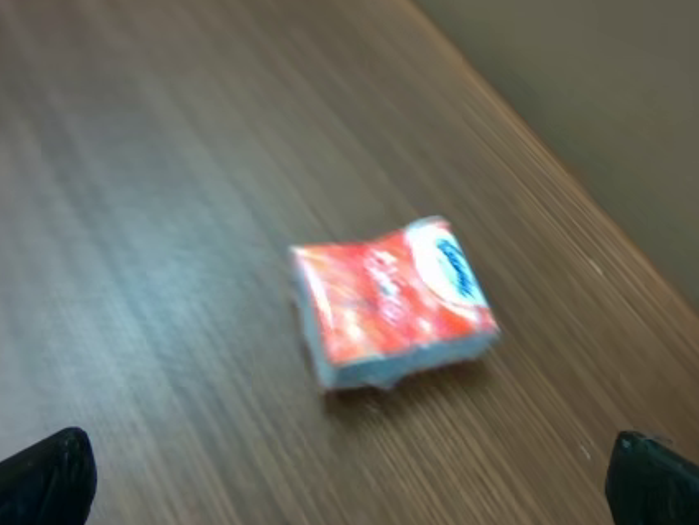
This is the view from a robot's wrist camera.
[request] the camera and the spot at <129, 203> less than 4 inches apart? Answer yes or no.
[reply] No.
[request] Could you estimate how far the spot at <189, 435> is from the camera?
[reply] Around 7.7 inches.
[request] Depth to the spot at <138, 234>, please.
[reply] Around 9.2 inches.
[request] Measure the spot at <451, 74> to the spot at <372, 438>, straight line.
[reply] Around 8.9 inches.
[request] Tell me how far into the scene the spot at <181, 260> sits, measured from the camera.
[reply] Around 9.1 inches.
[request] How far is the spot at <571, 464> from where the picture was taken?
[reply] Around 8.4 inches.
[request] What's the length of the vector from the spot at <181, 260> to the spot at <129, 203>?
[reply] Around 1.5 inches.
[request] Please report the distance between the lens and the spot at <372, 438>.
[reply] Around 8.1 inches.
